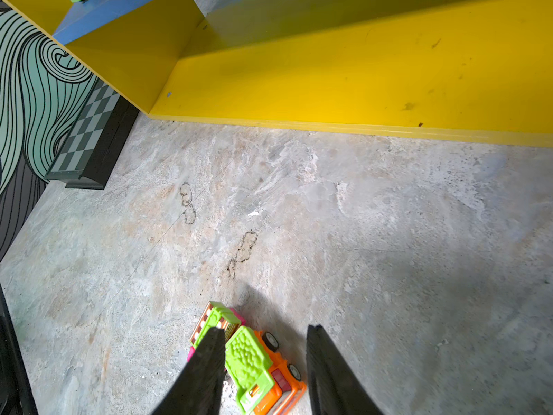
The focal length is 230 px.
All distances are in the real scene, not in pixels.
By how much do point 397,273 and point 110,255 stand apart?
1.067 ft

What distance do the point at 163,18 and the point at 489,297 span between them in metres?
0.473

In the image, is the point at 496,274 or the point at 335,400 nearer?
the point at 335,400

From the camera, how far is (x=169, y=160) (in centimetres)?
30.0

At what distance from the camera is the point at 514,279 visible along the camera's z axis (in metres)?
0.128

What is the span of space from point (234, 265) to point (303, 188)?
0.281 feet

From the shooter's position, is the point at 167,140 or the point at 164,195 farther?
the point at 167,140

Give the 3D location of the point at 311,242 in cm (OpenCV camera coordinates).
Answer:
(2.6, 2.5, 17.9)

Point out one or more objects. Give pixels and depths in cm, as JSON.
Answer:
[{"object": "green bed", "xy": [250, 362], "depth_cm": 14.1}, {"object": "stone-patterned table", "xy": [426, 251], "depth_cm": 14.8}]

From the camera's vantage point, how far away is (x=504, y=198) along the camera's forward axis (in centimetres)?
14.0

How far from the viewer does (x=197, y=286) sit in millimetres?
212

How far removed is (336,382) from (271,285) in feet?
0.385

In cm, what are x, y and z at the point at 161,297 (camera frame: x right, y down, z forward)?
(-11.6, 8.4, 22.7)

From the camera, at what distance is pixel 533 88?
14.1 cm

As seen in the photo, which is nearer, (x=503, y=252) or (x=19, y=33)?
(x=503, y=252)

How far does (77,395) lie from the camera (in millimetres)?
233

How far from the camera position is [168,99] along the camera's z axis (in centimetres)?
34.2

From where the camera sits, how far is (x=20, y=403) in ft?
0.871
